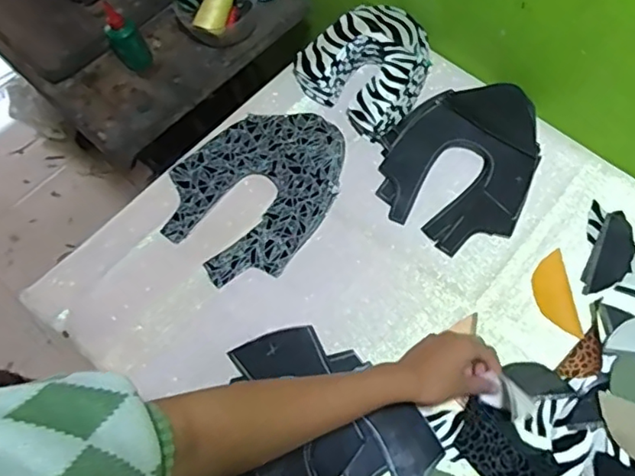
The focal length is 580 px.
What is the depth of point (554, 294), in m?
0.68
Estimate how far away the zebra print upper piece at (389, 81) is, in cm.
80.8
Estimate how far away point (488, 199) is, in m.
0.74
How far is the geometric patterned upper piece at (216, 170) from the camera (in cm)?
74.7
